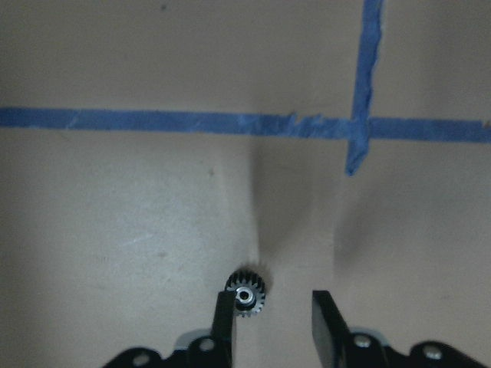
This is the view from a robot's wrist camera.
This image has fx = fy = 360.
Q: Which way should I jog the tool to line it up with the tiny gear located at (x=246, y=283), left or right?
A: left
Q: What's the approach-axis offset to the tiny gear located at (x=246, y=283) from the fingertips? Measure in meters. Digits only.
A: 0.02
